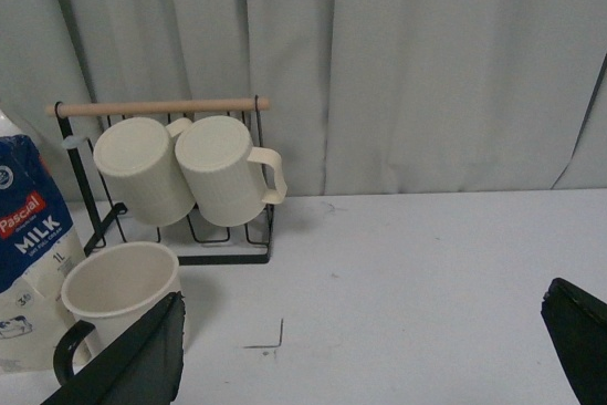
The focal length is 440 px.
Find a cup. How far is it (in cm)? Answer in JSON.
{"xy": [117, 291], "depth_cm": 42.1}
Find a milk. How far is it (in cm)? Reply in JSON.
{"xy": [9, 246], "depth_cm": 32.8}
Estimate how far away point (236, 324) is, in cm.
43.6
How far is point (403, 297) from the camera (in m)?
0.466
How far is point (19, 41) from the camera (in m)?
0.493
